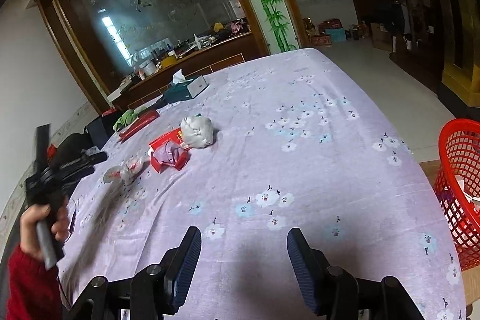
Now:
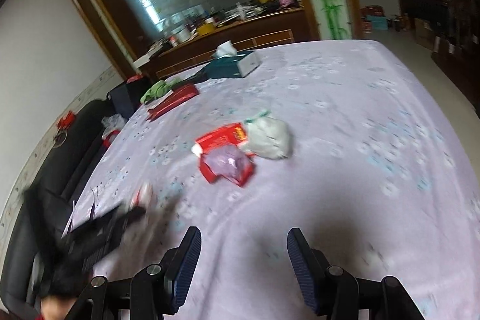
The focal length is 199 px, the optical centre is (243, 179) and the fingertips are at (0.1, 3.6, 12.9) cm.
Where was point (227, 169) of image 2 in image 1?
[167, 156]
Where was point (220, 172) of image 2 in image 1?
[163, 160]
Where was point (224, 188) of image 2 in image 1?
[168, 173]
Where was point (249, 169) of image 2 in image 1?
[183, 155]
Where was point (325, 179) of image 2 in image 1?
[236, 151]
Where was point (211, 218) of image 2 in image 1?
[156, 195]
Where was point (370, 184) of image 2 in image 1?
[271, 147]
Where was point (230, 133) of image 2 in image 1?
[174, 136]
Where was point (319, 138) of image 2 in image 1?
[237, 127]
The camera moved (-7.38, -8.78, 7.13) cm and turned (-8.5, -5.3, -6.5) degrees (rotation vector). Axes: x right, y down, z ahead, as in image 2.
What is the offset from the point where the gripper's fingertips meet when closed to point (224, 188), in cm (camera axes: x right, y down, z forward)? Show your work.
Match in image 1: (168, 173)
Lens distortion: small
With the camera's turn undone = (168, 173) rotated by (8.5, 5.3, 6.5) degrees = (190, 136)
Shift in y = 136 - 188 = -52 px
Pixels from centre = 136 - 179 = -43 px
Depth = (focal length · move down - pixels from centre · move ahead) / shift = (199 · (-8.78) - (-43) · 7.13) / (-52) = (-1747.22 - (-306.59)) / (-52) = -1440.63 / (-52) = 27.7 cm
Right of the camera = (x - centre x) · depth / focal length = (224 - 243) · 27.7 / 199 = -2.6 cm
Down from the camera = (y - centre y) · depth / focal length = (188 - 179) · 27.7 / 199 = 1.3 cm
Offset = (right, down, depth) - fingertips = (-2.6, 1.3, 27.7) - (0.1, 3.6, 12.9) = (-2.7, -2.3, 14.8) cm
Between the fingers? no
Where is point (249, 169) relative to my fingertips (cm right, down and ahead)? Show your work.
Match in image 1: (183, 155)
Lens distortion: small
With the camera's turn undone = (183, 155) rotated by (8.5, 5.3, 6.5) degrees = (206, 119)
Shift in y = 119 - 169 = -50 px
Pixels from centre = 119 - 179 = -60 px
Depth = (focal length · move down - pixels from centre · move ahead) / shift = (199 · (-8.78) - (-60) · 7.13) / (-50) = (-1747.22 - (-427.8)) / (-50) = -1319.42 / (-50) = 26.4 cm
Right of the camera = (x - centre x) · depth / focal length = (249 - 243) · 26.4 / 199 = 0.8 cm
Down from the camera = (y - centre y) · depth / focal length = (169 - 179) · 26.4 / 199 = -1.3 cm
Offset = (right, down, depth) - fingertips = (0.8, -1.3, 26.4) - (0.1, 3.6, 12.9) = (0.7, -4.9, 13.5) cm
Between the fingers? no
